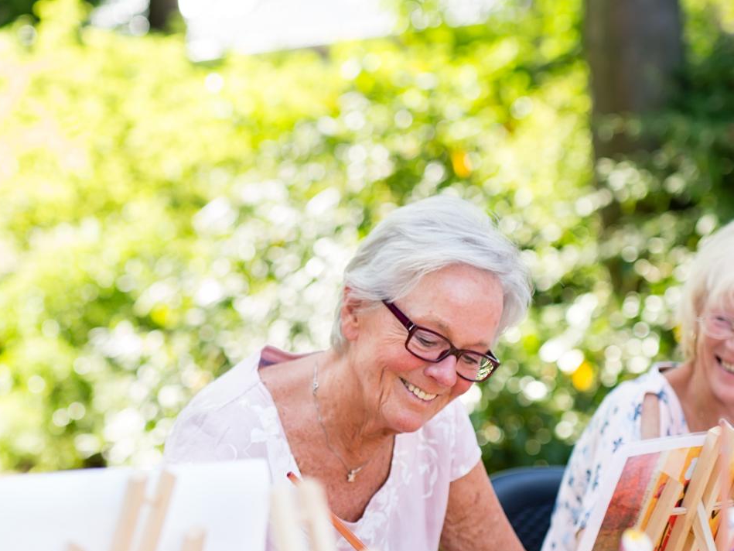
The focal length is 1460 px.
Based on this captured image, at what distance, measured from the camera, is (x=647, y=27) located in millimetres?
6490

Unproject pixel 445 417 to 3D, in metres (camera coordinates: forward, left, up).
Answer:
(3.04, -0.16, -0.30)

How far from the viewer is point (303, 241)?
21.1 ft

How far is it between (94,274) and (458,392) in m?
5.03

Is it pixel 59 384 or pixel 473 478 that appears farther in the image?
pixel 59 384

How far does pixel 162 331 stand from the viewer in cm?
689

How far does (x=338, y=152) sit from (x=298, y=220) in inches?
16.0

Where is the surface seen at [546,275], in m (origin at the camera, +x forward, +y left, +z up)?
(6.22, -0.75, 0.00)

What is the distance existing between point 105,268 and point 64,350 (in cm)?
52

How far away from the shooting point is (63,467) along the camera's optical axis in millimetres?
7741

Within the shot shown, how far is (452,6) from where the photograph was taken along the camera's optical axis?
842 centimetres

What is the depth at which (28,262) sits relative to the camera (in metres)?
7.92

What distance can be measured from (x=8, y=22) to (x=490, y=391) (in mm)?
10983

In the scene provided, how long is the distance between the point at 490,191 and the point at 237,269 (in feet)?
3.89

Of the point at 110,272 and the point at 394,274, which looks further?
the point at 110,272

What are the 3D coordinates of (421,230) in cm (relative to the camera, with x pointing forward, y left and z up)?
(266, -10, 8)

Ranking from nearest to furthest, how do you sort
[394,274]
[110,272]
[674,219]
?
[394,274] < [674,219] < [110,272]

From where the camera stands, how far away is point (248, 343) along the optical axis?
6.39m

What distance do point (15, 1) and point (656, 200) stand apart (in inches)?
428

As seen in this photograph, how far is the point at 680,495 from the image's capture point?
2.17 meters

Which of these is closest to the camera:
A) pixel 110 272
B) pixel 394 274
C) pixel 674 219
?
pixel 394 274

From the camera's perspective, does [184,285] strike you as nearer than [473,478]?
No

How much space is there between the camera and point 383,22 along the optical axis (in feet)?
52.1
